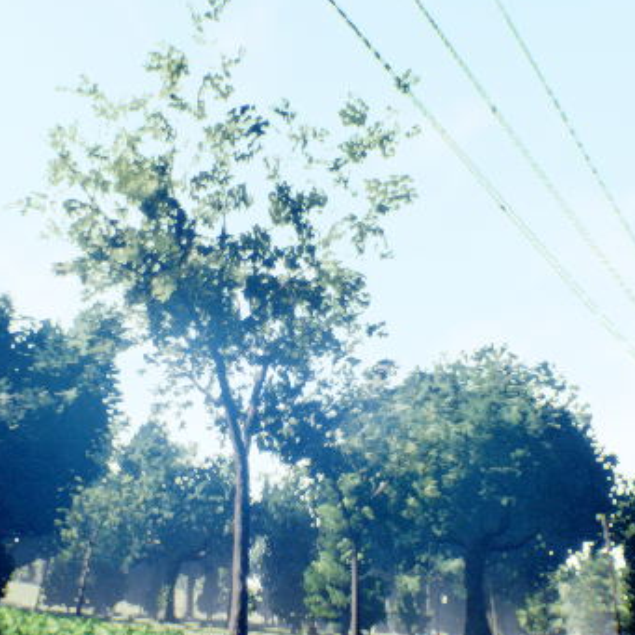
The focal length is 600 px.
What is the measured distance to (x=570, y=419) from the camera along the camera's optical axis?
243 ft

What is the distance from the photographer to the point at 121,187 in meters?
24.2

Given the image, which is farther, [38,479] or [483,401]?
[483,401]

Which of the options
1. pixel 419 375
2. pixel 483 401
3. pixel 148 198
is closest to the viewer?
pixel 148 198

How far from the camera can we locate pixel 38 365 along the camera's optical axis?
38.9 metres

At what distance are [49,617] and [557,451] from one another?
59341 mm

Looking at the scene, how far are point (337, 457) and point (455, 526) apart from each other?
27329mm

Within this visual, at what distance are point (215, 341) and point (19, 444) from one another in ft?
64.8

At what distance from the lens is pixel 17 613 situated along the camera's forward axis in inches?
1065

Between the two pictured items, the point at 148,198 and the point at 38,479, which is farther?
the point at 38,479

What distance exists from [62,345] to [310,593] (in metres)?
50.4

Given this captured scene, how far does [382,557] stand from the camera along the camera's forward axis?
78216mm

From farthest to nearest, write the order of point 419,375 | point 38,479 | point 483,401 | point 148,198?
1. point 419,375
2. point 483,401
3. point 38,479
4. point 148,198

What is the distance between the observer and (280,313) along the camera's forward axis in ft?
82.4

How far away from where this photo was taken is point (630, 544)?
6177 centimetres

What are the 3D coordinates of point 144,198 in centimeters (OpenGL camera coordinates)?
(-661, 436, -2229)

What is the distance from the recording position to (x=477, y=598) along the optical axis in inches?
2880

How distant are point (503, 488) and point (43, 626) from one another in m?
49.1

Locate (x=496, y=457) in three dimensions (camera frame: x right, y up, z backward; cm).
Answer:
(1932, -1577, -6671)

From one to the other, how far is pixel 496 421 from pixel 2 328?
165 ft

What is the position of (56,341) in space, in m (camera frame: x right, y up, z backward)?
(-20.01, -2.01, -43.70)

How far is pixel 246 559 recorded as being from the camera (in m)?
21.9
